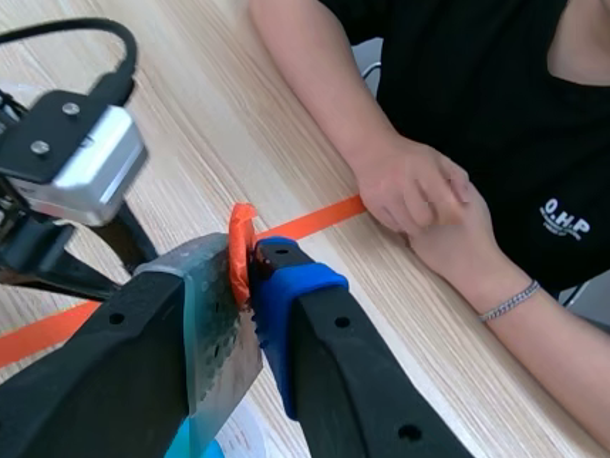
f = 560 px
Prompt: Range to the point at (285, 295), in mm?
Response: About 102 mm

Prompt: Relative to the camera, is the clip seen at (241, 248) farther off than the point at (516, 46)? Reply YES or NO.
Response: NO

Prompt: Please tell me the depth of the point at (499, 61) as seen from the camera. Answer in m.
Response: About 0.545 m

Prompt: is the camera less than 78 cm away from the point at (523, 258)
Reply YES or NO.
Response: YES

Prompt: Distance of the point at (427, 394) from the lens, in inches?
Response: About 18.9 in

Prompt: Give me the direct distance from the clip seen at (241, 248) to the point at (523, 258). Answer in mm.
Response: About 545 mm

